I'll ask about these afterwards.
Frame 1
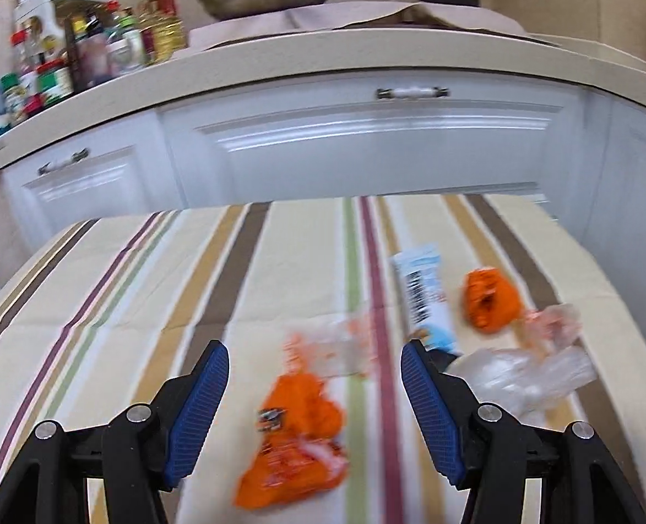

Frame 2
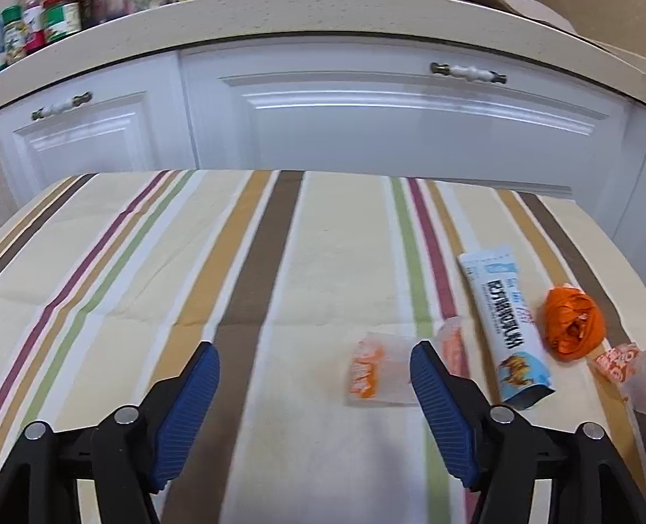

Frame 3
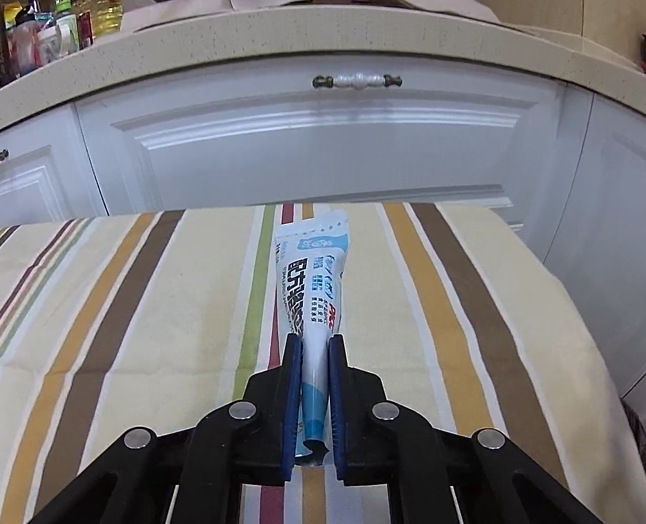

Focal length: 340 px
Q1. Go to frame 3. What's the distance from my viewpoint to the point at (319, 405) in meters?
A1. It's about 0.102 meters away.

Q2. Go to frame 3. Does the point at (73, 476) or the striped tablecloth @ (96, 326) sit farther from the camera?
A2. I think the striped tablecloth @ (96, 326).

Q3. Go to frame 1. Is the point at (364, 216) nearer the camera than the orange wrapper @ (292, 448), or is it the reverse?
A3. Looks like the orange wrapper @ (292, 448).

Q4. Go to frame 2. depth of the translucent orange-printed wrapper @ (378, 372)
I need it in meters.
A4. Close to 0.155 meters.

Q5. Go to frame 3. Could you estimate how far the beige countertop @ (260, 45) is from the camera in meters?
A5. That's 0.342 meters.

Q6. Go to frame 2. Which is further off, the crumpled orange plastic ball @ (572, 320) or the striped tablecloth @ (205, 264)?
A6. The striped tablecloth sits farther back.

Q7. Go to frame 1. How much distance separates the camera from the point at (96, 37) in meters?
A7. 0.419 meters from the camera.

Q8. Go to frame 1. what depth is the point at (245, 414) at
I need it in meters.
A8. 0.201 meters or so.

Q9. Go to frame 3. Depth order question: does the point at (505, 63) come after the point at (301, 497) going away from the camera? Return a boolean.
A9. true

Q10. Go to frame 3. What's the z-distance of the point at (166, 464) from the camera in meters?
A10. Approximately 0.063 meters.

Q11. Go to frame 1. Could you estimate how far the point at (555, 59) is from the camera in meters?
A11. The camera is 0.414 meters from the point at (555, 59).

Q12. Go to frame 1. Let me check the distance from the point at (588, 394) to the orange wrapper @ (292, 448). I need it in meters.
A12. It comes to 0.201 meters.

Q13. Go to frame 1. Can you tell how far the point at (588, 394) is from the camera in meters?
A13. It's about 0.169 meters away.

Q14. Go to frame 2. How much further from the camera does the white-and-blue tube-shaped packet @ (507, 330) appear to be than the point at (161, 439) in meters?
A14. About 0.109 meters.

